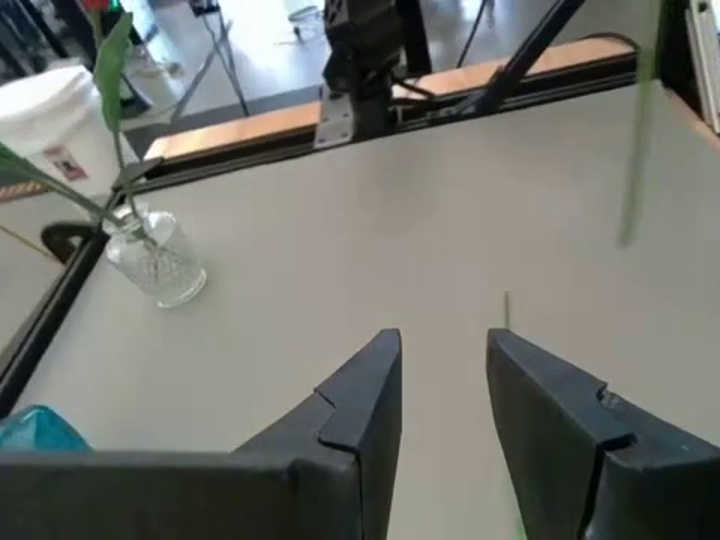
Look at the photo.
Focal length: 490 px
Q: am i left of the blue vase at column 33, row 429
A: No.
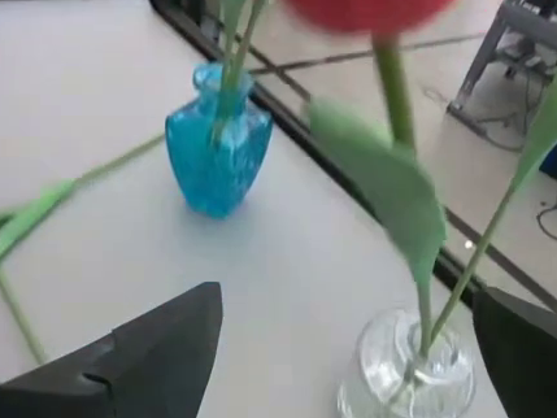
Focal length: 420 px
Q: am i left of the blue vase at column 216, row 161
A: No.
